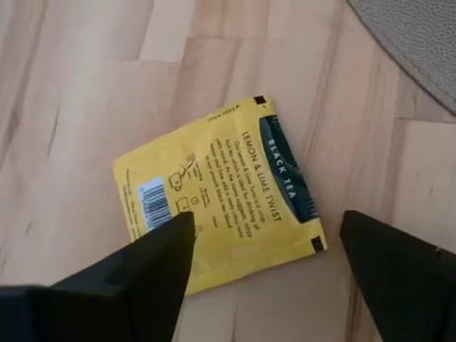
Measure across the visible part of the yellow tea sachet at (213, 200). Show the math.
Physical span: about 6.3 cm
Endpoints: (183, 126), (245, 275)
Span in pixels = sqrt((245 - 183)^2 + (275 - 126)^2) = 161 px
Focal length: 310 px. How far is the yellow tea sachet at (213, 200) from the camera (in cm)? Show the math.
Depth = focal length * physical span / span in pixels = 310 * 6.3 / 161 = 12.1 cm
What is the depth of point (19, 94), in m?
0.16
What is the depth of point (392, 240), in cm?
8.0
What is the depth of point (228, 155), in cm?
11.8
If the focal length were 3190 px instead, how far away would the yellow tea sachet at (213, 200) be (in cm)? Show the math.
Depth = focal length * physical span / span in pixels = 3190 * 6.3 / 161 = 124.8 cm
